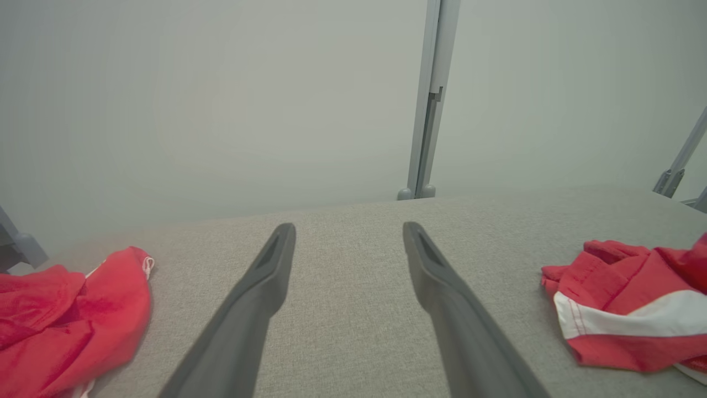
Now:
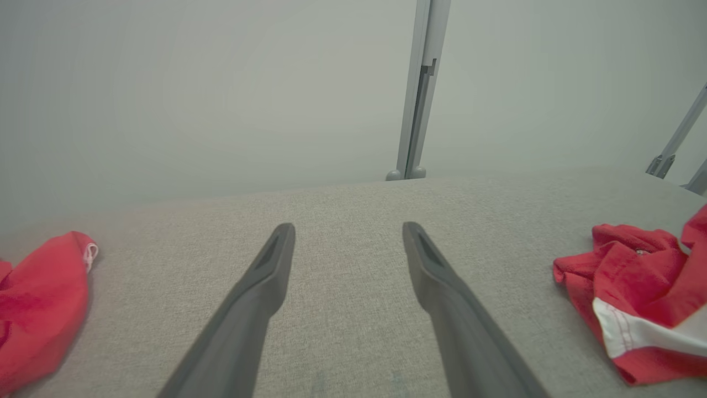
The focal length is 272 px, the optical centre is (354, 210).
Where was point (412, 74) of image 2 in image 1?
[420, 100]
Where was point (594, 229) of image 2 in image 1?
[585, 244]
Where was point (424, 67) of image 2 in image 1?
[431, 94]
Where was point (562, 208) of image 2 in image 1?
[559, 225]
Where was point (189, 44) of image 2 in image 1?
[222, 81]
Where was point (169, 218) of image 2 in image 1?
[209, 235]
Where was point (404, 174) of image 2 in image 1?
[414, 193]
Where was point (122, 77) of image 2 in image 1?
[163, 109]
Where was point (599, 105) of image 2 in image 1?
[602, 124]
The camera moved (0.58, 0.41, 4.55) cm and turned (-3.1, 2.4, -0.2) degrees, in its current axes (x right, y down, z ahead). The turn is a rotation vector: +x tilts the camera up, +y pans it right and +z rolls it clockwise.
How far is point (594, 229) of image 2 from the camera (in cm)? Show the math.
Match in image 1: (585, 244)
Lens distortion: too large to triangulate
Depth ~ 28.0 cm
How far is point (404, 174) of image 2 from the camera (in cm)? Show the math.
Match in image 1: (414, 193)
Lens distortion: small
Corrected for the turn = (414, 193) rotated by (3.1, -2.4, 0.2) degrees = (402, 179)
Parallax in y = 179 - 174 = 5 px, too small to triangulate
Depth ~ 76.7 cm
